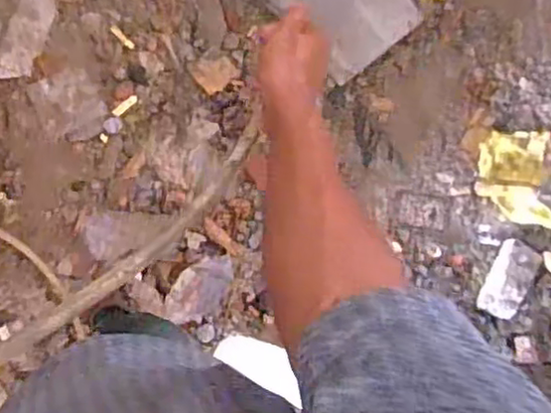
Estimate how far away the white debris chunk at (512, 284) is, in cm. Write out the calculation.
Endpoints: (526, 245), (489, 315)
Real size ≈ 16.1 cm
Apparent size = √((526 - 489)² + (315 - 245)²) = 79 px
Focal length ≈ 680 px
Distance = focal length · real size / apparent size = 680 · 16.1 / 79 = 138.6 cm
